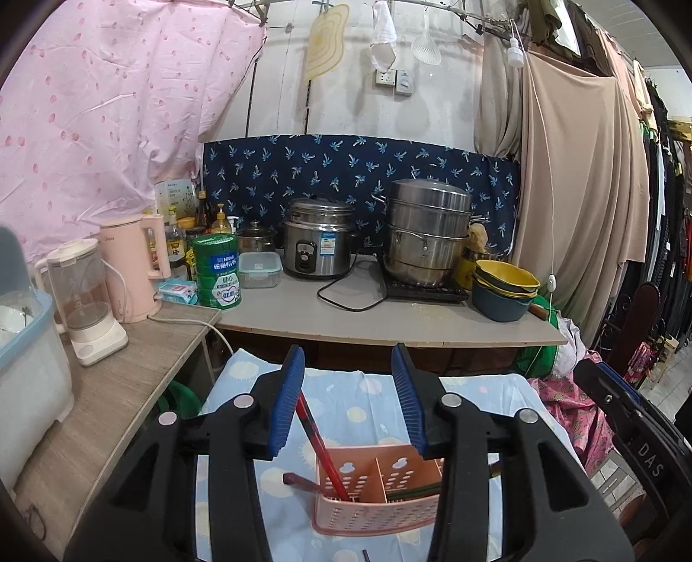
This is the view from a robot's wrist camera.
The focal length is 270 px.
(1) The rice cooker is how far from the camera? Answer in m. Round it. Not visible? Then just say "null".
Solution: 0.84 m
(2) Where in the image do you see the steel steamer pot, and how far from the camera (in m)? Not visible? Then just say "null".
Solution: (426, 233), 0.74 m
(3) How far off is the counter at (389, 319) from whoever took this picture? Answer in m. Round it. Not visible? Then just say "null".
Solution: 0.71 m
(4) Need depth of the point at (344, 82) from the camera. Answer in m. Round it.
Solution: 0.96 m
